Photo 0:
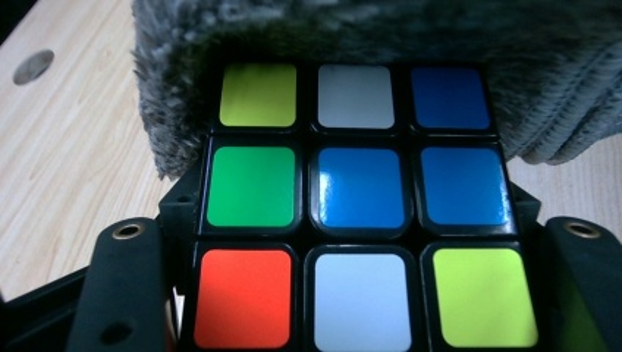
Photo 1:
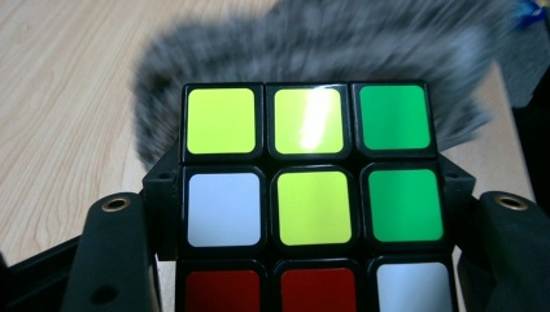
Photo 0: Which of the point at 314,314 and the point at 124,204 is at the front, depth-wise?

the point at 314,314

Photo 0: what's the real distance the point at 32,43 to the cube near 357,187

roughly 46.6 centimetres

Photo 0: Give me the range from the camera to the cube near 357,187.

roughly 7.0 centimetres

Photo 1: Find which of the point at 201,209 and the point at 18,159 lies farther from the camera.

the point at 18,159

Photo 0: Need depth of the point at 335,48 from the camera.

roughly 7.7 centimetres

